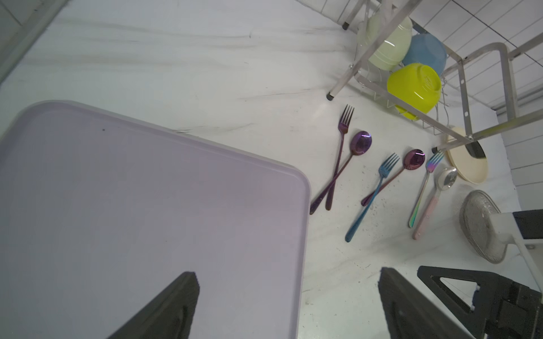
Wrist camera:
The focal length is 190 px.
Move the end effector until it points at the lime bowl @ (414, 88) — how far in each direction, sideways and vertical? right: 26.9 centimetres / up: 5.2 centimetres
how far do I still have to push forward to be even with the lime bowl @ (414, 88) 33.0 centimetres
